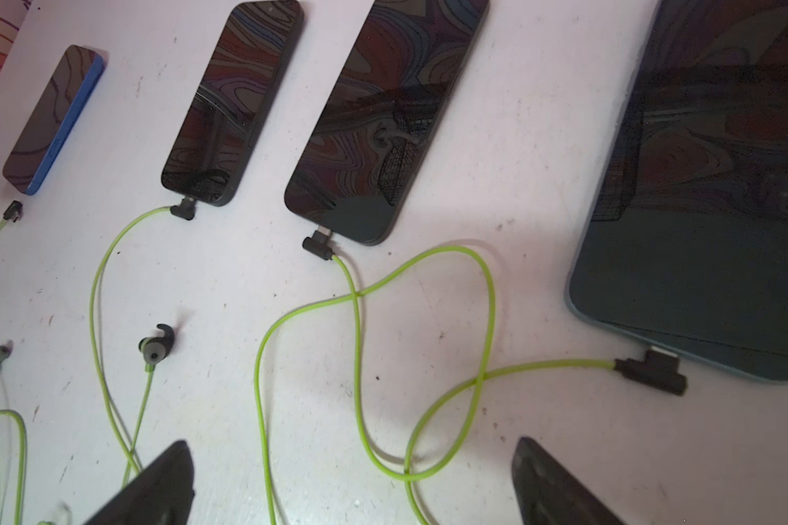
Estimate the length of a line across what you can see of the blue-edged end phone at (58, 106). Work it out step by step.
Physical size: about 14.8 cm
Edge pixels: (15, 187), (90, 49)
Size in the image = sqrt((90 - 15)^2 + (187 - 49)^2) = 157 px
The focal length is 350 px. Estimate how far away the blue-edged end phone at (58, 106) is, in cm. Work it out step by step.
Distance = focal length * physical size / size in the image = 350 * 14.8 / 157 = 33.0 cm
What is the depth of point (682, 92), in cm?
14.5
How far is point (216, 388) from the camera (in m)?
0.205
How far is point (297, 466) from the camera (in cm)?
17.5
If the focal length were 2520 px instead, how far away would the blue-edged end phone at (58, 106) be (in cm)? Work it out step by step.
Distance = focal length * physical size / size in the image = 2520 * 14.8 / 157 = 237.6 cm
